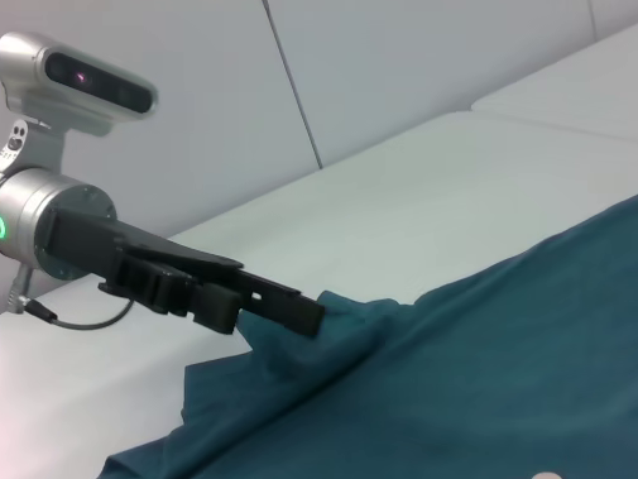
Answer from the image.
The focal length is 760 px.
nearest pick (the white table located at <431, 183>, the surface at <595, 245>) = The surface at <595, 245>
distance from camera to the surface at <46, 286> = 32.4 in
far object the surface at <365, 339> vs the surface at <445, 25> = The surface at <445, 25>
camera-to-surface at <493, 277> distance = 19.4 in
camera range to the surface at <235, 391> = 19.2 in
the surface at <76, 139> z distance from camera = 30.7 in
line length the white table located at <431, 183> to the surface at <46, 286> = 16.7 in
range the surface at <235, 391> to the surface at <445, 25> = 21.5 in
